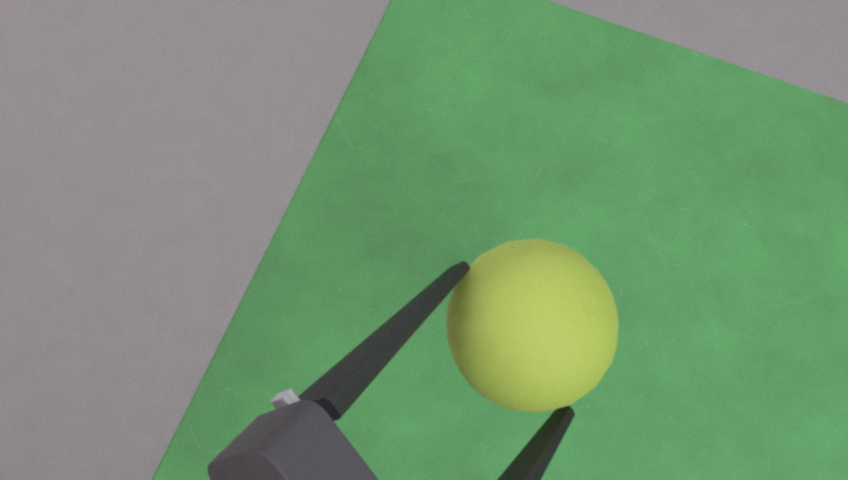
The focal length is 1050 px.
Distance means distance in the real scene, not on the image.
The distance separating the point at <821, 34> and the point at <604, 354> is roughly 137.5 centimetres.
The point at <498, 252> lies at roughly 47.4 centimetres from the camera.
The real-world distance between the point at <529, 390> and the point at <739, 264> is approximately 23.1 centimetres.
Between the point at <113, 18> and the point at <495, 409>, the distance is 128.6 centimetres.
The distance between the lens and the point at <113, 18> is 167.7 centimetres.
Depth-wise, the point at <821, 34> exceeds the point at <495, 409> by 106.7 centimetres.
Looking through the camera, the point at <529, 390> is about 45.7 centimetres away.
